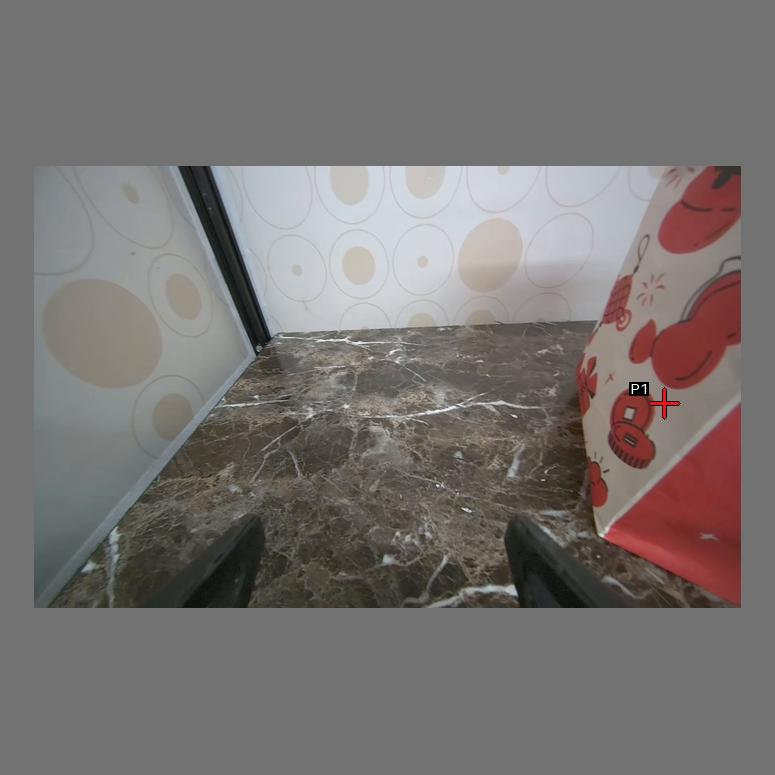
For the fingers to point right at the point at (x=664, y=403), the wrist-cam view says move up.
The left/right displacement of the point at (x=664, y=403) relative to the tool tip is 16 centimeters to the right.
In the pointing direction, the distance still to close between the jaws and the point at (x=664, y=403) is 6 centimeters.
